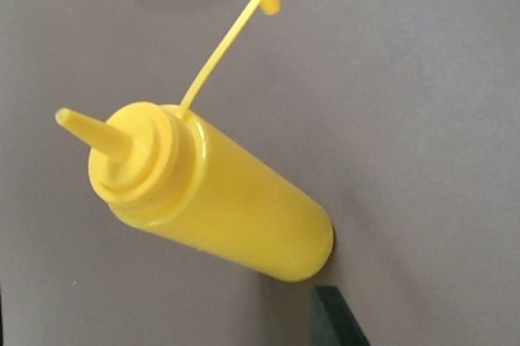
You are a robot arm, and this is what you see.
Seen through the back of a slide of this image, which side holds the yellow squeeze bottle seen at (x=166, y=170), right or left?
Right

If something struck the yellow squeeze bottle seen at (x=166, y=170) on its right as seen in the photo, would the yellow squeeze bottle seen at (x=166, y=170) move toward the edge or the middle of the frame?
The edge

